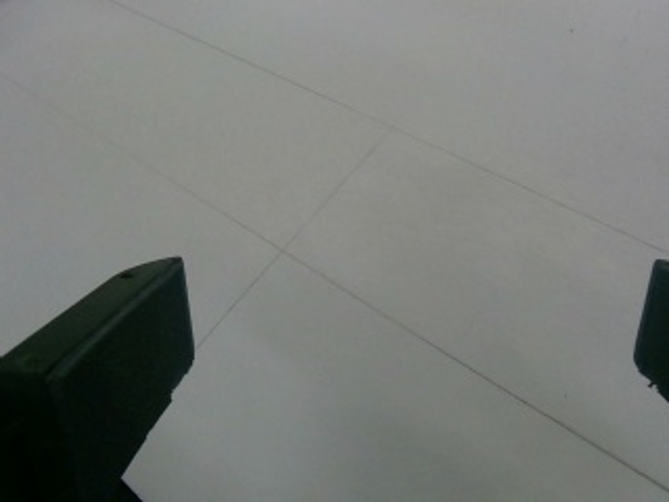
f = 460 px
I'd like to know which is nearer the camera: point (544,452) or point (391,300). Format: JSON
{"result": "point (544,452)"}
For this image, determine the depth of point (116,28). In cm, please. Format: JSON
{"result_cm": 32.7}
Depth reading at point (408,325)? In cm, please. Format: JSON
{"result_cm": 19.2}
